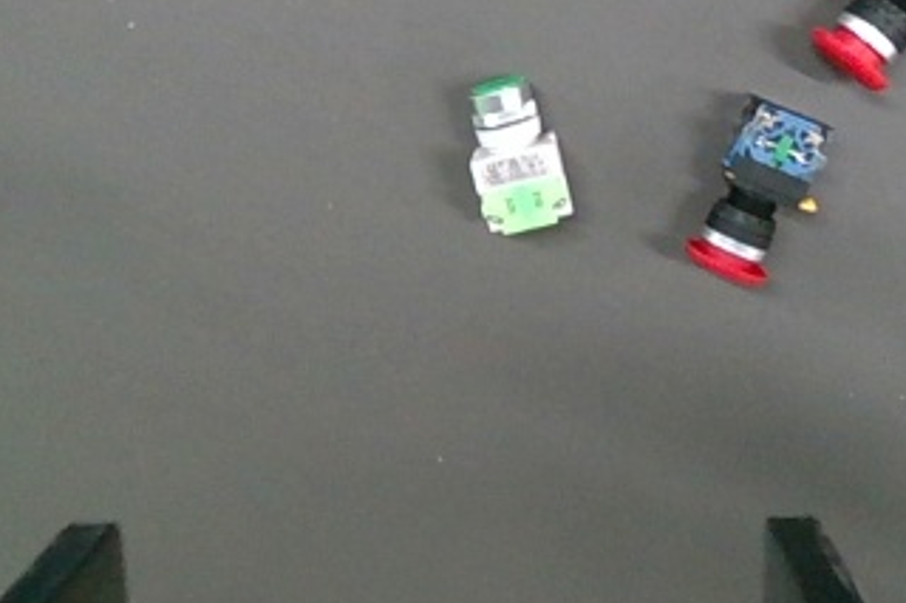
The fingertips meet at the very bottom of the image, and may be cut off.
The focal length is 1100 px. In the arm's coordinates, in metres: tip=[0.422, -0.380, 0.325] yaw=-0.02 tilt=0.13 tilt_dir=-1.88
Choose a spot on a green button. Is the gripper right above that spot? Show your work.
Green button: pixel (516, 165)
Where the gripper would land: (521, 170)
Gap right in the picture ≈ -0.002 m
Gap up in the picture ≈ 0.003 m
Picture right, in the arm's axes = (cos(yaw), sin(yaw)) = (cos(-0.02), sin(-0.02)) = (1.000, -0.020)
Picture up, in the arm's axes = (-sin(yaw), cos(yaw)) = (0.020, 1.000)
Move = gap right * picture right + gap up * picture up = -0.002 * (1.000, -0.020) + 0.003 * (0.020, 1.000) = (-0.002, 0.003) m
Goal = tip + move = (0.422, -0.380) + (-0.002, 0.003) = (0.420, -0.377) m
Length of the move = sqrt((-0.002)^2 + 0.003^2) = 0.004 m
Lined up (within 0.02 m)? 0.004 < 0.02, so yes
